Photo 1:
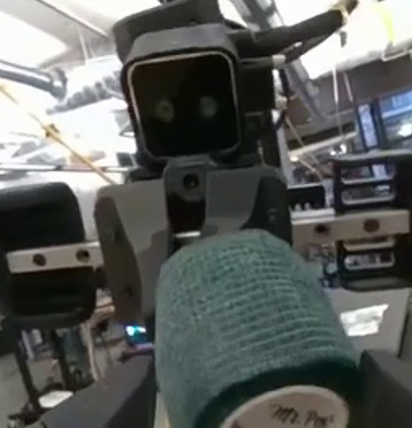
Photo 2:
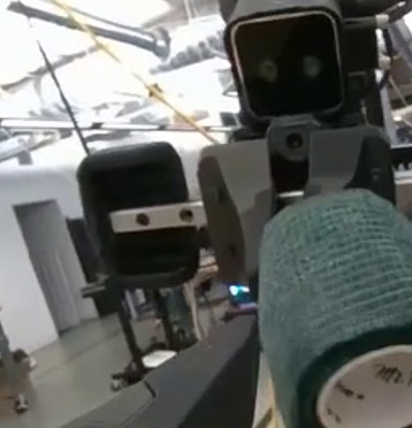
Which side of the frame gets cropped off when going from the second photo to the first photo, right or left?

left

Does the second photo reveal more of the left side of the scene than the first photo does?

yes

